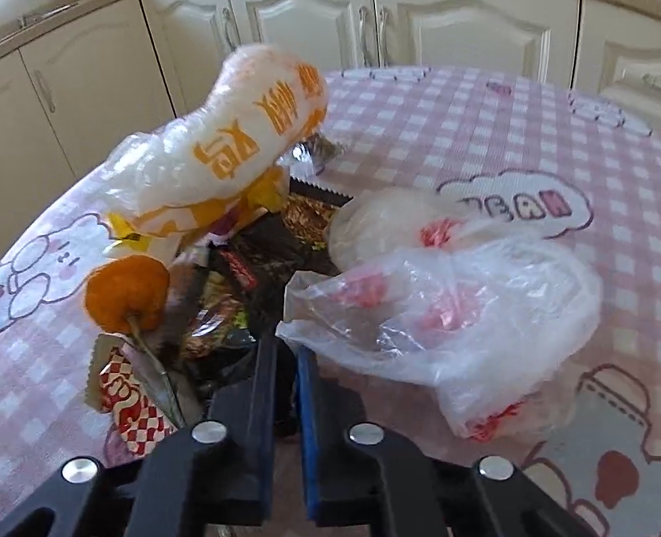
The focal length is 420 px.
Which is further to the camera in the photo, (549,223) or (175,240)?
(549,223)

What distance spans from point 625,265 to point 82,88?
1.308 metres

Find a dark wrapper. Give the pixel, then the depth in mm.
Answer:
(256, 309), 159 mm

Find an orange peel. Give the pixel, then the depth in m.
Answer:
[126, 296], 0.152 m

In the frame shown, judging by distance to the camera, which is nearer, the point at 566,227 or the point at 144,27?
the point at 566,227

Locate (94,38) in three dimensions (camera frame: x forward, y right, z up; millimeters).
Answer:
(951, -679, 679)

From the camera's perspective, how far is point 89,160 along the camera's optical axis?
1116 mm

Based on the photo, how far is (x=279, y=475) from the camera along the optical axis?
130 millimetres

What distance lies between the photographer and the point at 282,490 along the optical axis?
0.126 m

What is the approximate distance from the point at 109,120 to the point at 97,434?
1264 mm

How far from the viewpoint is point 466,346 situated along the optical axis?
0.116 metres

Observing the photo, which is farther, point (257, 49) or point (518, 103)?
point (518, 103)

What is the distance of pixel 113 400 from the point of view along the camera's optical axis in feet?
0.446

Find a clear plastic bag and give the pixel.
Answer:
[453,321]

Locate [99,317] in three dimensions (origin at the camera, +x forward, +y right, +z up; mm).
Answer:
(150, -93, -21)

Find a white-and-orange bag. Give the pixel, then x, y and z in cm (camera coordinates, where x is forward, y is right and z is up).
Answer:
[243, 133], at (15.7, -3.4, 5.3)

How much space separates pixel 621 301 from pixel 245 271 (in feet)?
0.573

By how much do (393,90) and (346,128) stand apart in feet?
0.239

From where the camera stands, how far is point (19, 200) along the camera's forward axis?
95.7 cm

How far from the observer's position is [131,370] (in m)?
0.140

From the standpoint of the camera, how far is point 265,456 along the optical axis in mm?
76
